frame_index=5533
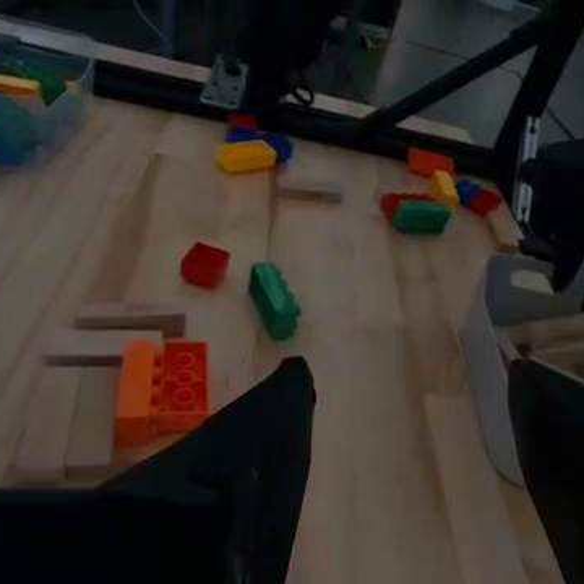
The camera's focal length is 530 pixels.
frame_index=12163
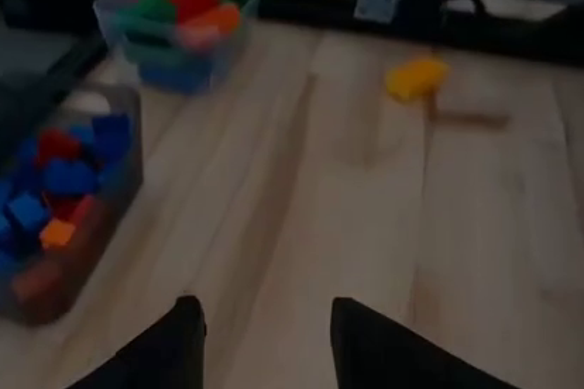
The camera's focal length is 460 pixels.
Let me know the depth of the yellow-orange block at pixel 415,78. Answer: 19.8 in
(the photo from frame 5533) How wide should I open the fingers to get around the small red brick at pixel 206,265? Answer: 1.5 in
